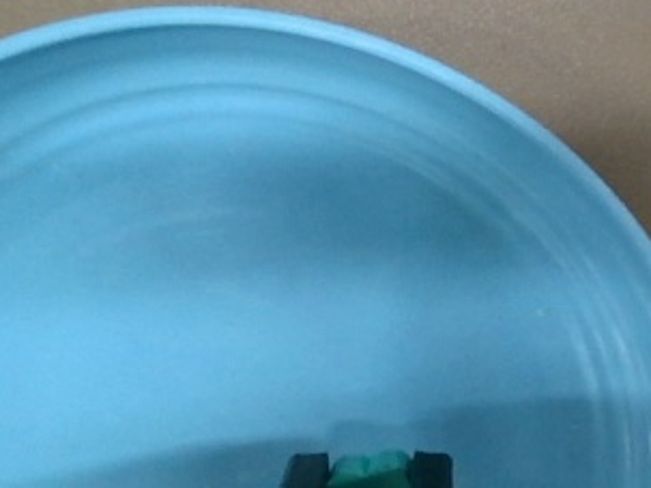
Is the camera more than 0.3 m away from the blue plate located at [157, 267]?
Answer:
Nope
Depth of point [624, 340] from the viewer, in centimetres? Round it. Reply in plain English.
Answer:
Looking through the camera, point [624, 340] is about 16 cm away.
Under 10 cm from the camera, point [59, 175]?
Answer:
Nope
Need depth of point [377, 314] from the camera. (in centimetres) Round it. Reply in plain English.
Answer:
Point [377, 314] lies at roughly 17 cm from the camera.
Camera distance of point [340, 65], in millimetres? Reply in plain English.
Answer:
The z-distance from the camera to point [340, 65] is 150 mm.
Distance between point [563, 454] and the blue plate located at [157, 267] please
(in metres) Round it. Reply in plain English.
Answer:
Taking depth into account, point [563, 454] and the blue plate located at [157, 267] are 0.09 m apart.
